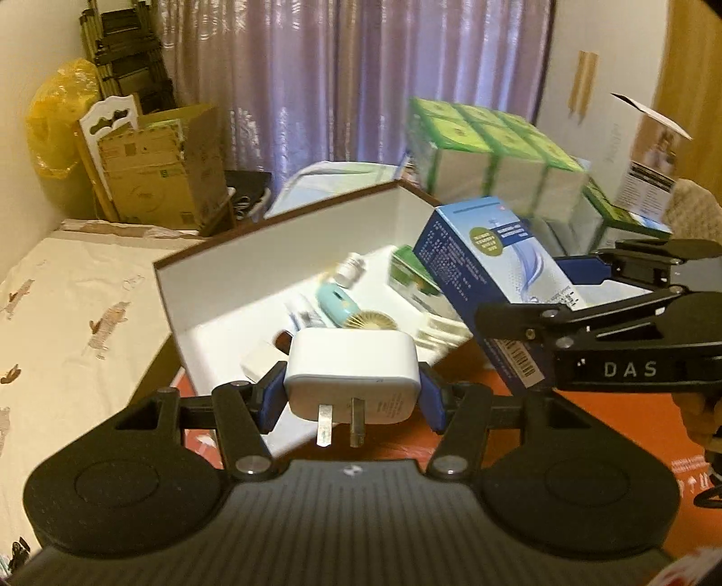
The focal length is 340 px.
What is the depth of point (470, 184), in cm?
41.9
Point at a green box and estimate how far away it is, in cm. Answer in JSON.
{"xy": [452, 159], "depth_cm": 39.3}
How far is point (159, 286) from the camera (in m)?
0.300
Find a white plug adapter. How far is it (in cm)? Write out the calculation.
Position in the image: (334, 367)
Edges: (285, 373), (419, 378)
Apparent span = sqrt((419 - 285)**2 + (378 - 373)**2) = 134 px
Real span ~ 5.1 cm
Depth = focal length * real span / apparent span = 340 * 5.1 / 134 = 12.9 cm
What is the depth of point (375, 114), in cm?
137.1
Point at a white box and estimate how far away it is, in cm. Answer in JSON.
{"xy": [630, 188], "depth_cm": 40.6}
